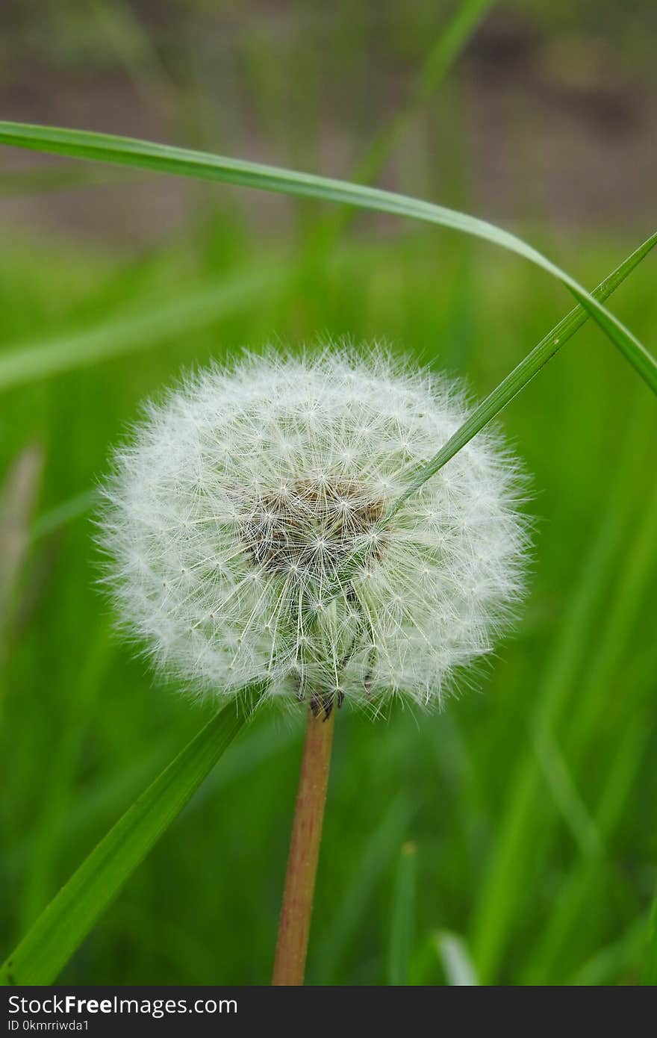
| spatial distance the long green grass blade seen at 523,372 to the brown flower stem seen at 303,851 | 58mm. |
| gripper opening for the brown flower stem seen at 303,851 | 3mm. |
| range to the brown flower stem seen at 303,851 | 176mm. |
